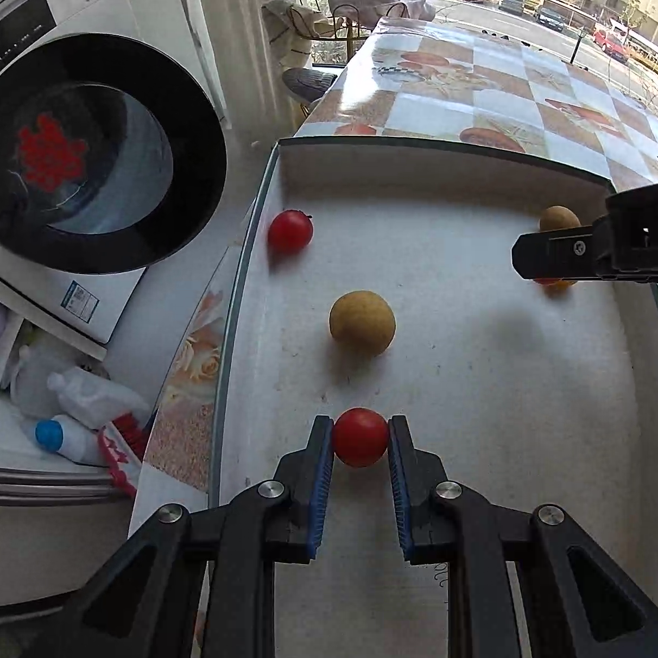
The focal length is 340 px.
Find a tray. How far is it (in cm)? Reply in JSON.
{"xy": [540, 398], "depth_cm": 13.9}
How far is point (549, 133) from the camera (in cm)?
22.0
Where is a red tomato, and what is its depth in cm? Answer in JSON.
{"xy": [359, 437], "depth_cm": 10.8}
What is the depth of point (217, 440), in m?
0.104
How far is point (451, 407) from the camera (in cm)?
13.8
